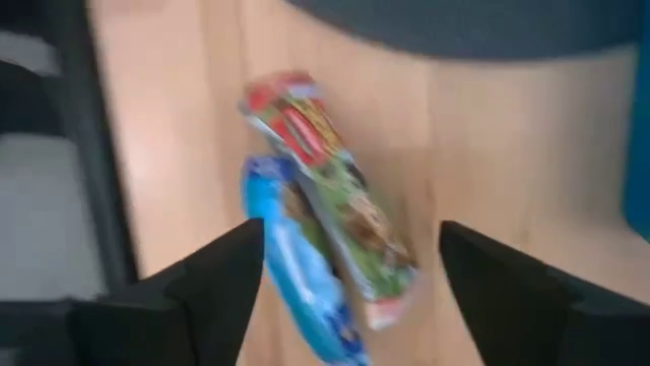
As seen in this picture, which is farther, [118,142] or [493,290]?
[118,142]

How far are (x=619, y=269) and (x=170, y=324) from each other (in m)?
0.199

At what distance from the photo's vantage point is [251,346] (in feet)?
0.687

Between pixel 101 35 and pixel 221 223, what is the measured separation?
0.135 metres

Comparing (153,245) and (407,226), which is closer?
(407,226)

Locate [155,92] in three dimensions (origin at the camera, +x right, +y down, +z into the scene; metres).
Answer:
(-0.101, -0.053, 0.194)

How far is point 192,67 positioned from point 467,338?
0.216 meters

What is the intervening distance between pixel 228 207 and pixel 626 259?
208 millimetres

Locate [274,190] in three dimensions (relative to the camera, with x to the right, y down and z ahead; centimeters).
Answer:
(-2.4, 0.5, 15.5)

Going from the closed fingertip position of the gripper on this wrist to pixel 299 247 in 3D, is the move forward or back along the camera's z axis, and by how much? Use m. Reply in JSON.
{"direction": "forward", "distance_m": 0.049}

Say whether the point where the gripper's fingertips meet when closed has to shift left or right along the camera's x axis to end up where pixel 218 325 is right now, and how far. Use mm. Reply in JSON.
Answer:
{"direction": "left", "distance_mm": 33}

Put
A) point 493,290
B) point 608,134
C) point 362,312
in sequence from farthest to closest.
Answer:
point 362,312, point 608,134, point 493,290

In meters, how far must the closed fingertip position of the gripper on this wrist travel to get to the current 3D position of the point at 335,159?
0.053

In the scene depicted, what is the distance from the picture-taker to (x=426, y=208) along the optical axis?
0.171m

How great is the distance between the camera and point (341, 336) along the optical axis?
0.537 ft

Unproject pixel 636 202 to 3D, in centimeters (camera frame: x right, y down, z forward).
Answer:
(13.9, 1.0, 14.5)

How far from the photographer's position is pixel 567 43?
0.144 metres

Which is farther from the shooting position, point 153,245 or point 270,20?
point 153,245

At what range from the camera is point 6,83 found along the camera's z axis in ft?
0.694

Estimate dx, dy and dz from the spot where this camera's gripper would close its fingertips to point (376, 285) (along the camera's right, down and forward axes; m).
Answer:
(0.014, 0.031, 0.044)

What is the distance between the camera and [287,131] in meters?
0.151

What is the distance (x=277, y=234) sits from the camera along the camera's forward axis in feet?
0.512

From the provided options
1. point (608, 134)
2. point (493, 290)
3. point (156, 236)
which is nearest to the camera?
point (493, 290)

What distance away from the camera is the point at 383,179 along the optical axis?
174 millimetres

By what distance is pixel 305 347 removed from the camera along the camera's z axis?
0.658 feet

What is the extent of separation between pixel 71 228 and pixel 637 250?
0.330 m

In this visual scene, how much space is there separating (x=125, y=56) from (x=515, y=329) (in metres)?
0.230
